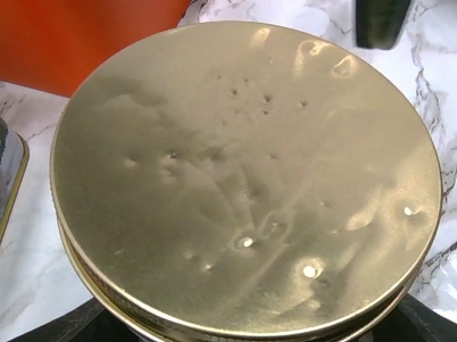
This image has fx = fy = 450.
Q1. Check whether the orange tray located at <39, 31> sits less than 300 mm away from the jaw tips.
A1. Yes

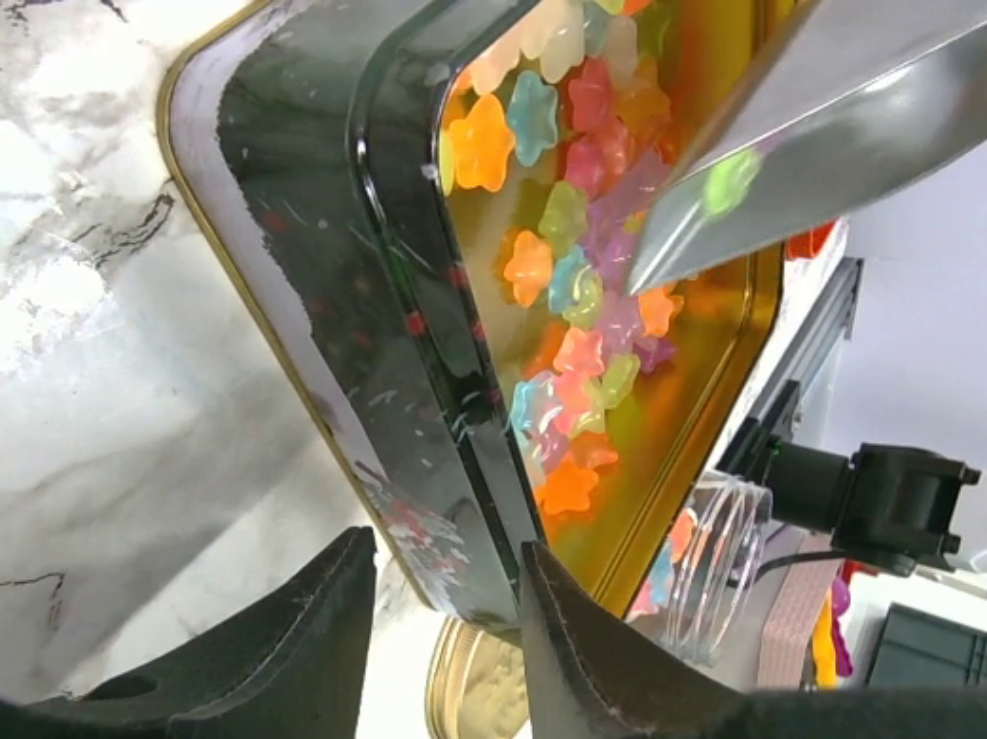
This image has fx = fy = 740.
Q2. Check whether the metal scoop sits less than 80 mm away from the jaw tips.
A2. No

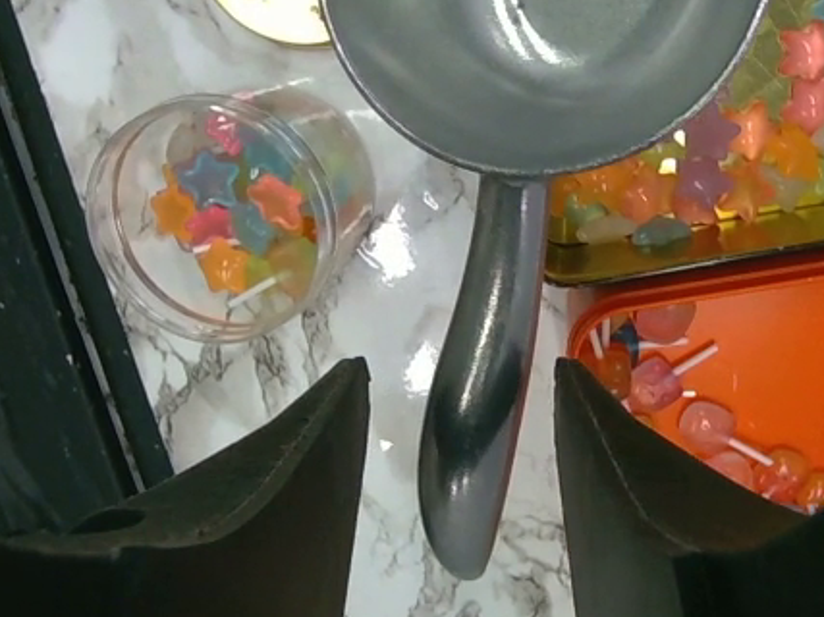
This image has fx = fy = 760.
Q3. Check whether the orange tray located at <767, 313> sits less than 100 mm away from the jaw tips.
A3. No

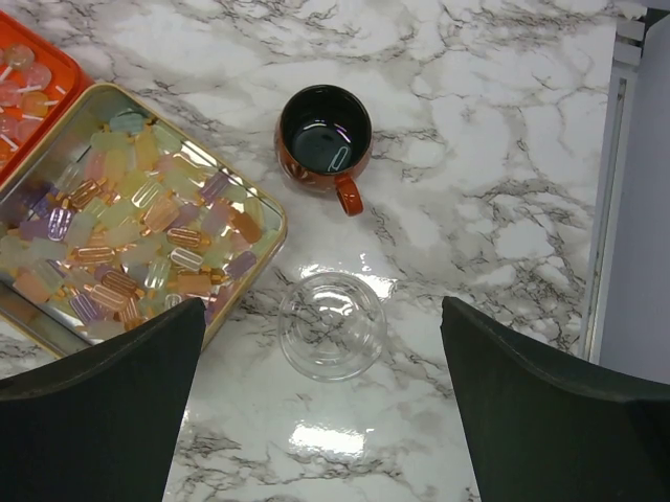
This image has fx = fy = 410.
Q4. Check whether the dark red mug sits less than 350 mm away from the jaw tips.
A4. Yes

